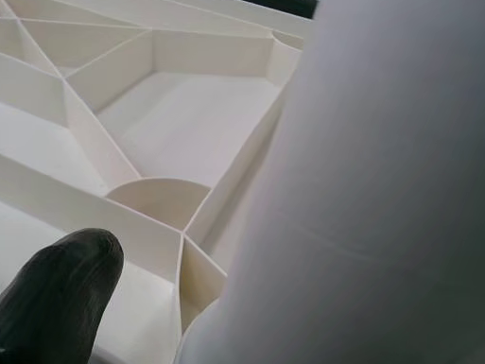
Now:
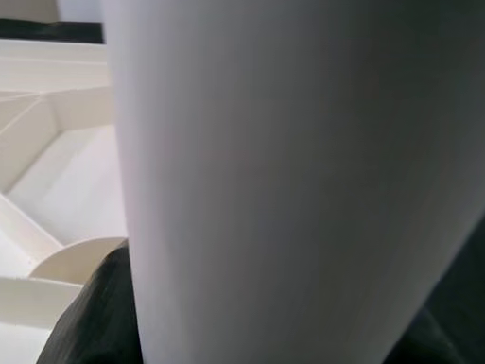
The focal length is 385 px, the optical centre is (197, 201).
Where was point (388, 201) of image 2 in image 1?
out of view
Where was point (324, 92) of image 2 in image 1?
out of view
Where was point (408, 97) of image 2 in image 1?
out of view
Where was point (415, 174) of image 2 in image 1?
out of view
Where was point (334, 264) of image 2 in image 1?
out of view
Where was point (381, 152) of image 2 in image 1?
out of view
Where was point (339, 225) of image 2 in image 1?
out of view
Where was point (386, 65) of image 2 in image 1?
out of view
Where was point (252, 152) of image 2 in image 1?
out of view
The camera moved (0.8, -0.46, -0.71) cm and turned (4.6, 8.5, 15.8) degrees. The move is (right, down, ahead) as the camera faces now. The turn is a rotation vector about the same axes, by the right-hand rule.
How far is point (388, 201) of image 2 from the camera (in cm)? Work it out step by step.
Match in image 1: out of view, so can't triangulate
Depth by eye: about 4.7 cm
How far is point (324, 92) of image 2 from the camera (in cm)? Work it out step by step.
Match in image 1: out of view, so can't triangulate
Depth by eye: about 4.1 cm
